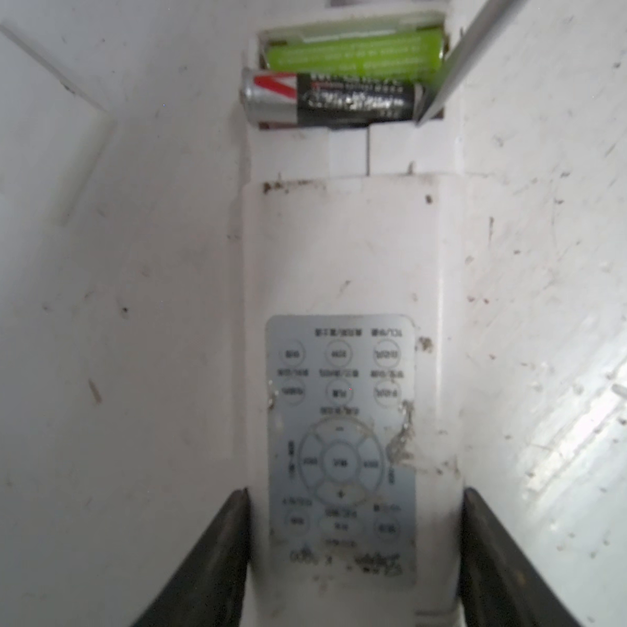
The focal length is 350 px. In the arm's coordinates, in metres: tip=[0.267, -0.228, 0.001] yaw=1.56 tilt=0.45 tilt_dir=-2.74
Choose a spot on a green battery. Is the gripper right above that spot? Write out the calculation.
Green battery: at (403, 55)
Where the gripper would land: (351, 509)
Error right in the picture: about 0.013 m
Error up in the picture: about 0.107 m
Picture right, in the arm's axes = (cos(yaw), sin(yaw)) = (cos(1.56), sin(1.56)) = (0.011, 1.000)
Picture up, in the arm's axes = (-sin(yaw), cos(yaw)) = (-1.000, 0.011)
Move = error right * picture right + error up * picture up = 0.013 * (0.011, 1.000) + 0.107 * (-1.000, 0.011) = (-0.107, 0.014) m
Goal = tip + move = (0.267, -0.228) + (-0.107, 0.014) = (0.160, -0.214) m
Length of the move = sqrt((-0.107)^2 + 0.014^2) = 0.108 m
Lined up (within 0.02 m)? 0.108 >= 0.02, so no
